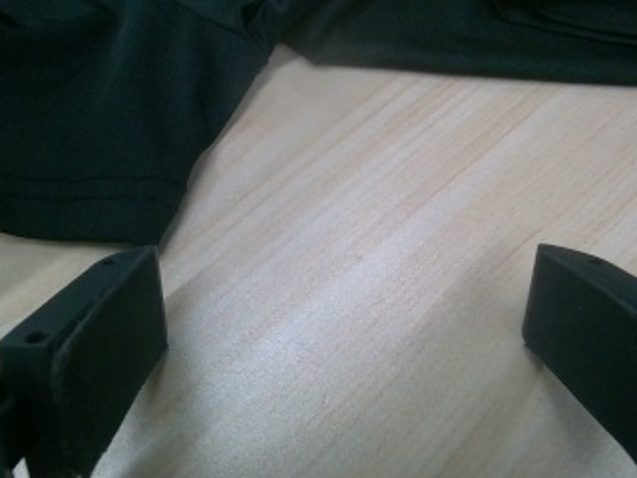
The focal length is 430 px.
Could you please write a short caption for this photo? A dark garment lies on a pale wood-grain surface, seen between two black gripper fingers.
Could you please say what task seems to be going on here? The gripper seems to be handling a piece of clothing on a flat surface, perhaps to fold or straighten it.
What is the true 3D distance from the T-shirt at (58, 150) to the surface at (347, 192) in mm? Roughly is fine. 83 millimetres
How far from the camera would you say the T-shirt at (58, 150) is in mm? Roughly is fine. 120 millimetres
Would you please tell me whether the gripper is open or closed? The gripper is open.
